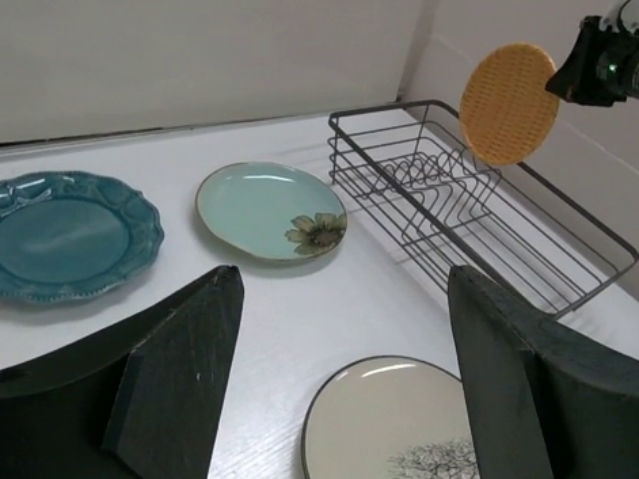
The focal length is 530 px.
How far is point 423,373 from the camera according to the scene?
571 mm

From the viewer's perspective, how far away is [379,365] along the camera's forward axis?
1.862 ft

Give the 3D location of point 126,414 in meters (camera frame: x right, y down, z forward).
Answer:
(-0.029, 0.027, 0.084)

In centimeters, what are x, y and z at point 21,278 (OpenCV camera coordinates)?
(-29.4, 3.8, 54.9)

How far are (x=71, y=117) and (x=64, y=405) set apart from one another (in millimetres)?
753

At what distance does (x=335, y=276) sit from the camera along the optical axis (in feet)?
2.186

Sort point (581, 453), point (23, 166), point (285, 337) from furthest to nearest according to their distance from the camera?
point (23, 166) > point (285, 337) > point (581, 453)

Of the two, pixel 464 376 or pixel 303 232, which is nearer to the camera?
pixel 464 376

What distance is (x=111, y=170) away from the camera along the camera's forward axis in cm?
71.0

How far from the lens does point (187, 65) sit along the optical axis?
78.3 cm

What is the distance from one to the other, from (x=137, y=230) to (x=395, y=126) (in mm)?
549

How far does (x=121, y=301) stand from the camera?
56.4 cm

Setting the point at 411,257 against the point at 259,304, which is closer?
the point at 259,304

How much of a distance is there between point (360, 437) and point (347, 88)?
0.696 meters

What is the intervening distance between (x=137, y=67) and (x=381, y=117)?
1.514 feet

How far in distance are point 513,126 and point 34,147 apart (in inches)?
24.85

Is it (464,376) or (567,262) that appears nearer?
(464,376)

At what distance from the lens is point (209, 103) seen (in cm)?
84.8

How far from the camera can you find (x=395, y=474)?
0.490m

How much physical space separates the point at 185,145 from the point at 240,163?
0.098 metres

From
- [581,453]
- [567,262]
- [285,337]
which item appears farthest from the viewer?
[567,262]

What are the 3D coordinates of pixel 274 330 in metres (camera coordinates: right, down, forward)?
(-0.047, 0.098, 0.584)

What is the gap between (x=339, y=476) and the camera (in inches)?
18.67
